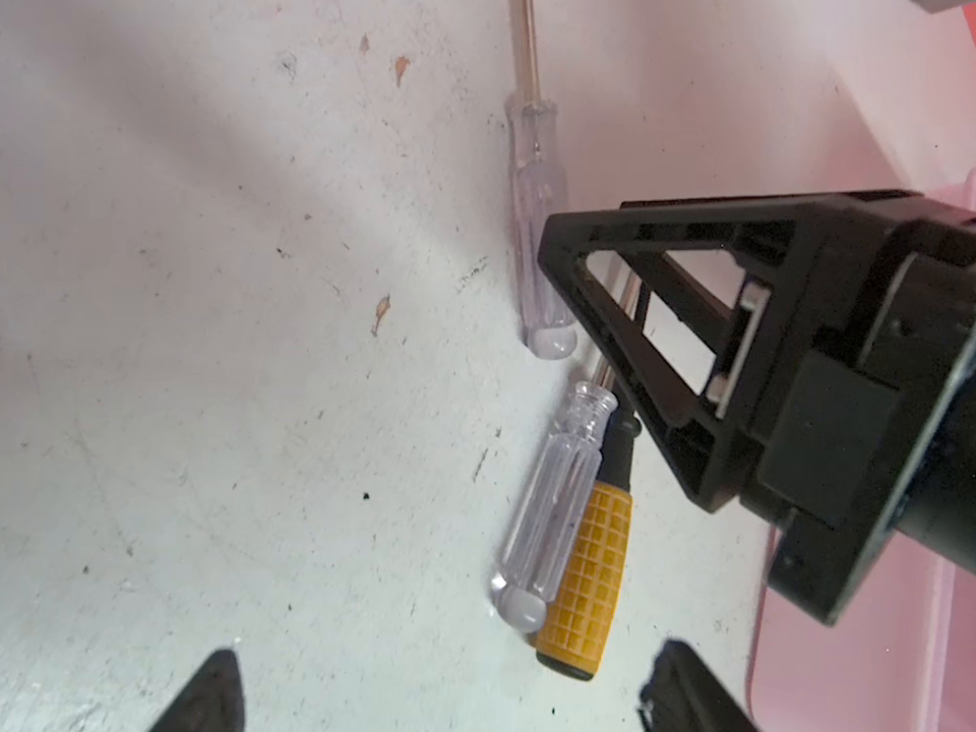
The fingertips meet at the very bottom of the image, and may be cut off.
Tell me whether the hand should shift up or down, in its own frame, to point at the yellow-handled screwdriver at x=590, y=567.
Down.

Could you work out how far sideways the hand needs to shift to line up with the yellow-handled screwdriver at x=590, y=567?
Right 1.9 inches.

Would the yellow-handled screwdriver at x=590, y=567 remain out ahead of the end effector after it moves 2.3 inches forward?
Yes.

